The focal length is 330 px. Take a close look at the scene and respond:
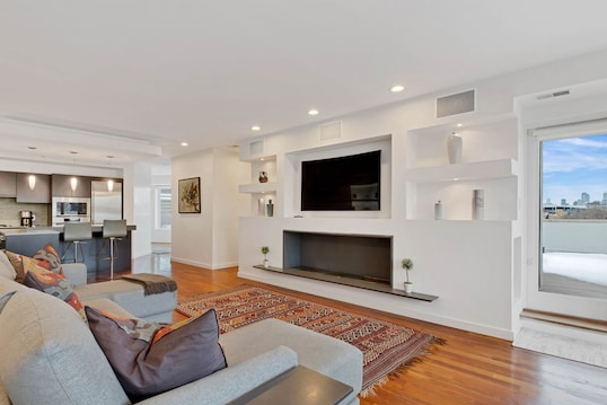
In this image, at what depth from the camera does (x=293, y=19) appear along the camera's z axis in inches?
94.2

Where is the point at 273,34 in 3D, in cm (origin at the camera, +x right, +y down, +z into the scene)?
(-23, -129, 258)

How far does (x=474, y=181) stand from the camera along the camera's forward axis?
3.82 m

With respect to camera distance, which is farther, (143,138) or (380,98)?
(143,138)

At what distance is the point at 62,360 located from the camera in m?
0.90

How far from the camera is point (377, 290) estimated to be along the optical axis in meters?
4.04

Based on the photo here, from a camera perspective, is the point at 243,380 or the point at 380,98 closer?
the point at 243,380

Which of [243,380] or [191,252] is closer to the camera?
[243,380]

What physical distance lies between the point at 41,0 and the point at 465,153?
401cm

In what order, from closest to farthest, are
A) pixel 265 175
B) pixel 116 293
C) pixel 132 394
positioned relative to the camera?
pixel 132 394 → pixel 116 293 → pixel 265 175

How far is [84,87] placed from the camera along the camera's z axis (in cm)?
354

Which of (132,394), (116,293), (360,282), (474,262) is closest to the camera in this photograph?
(132,394)

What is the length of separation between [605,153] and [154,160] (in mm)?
8585

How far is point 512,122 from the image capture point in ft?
11.7

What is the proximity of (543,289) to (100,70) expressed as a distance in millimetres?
5127

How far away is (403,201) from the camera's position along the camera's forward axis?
408 cm

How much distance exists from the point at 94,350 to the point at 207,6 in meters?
2.14

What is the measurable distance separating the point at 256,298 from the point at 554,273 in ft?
11.5

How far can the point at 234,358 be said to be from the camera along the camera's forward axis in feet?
5.77

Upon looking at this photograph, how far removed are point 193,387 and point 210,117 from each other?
4235 millimetres

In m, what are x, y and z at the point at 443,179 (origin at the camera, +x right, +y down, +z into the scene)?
(1.56, -0.25, 3.79)

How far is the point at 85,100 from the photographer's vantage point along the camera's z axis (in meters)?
3.96

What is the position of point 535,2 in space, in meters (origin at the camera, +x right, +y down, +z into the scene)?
(1.51, -1.30, 2.26)
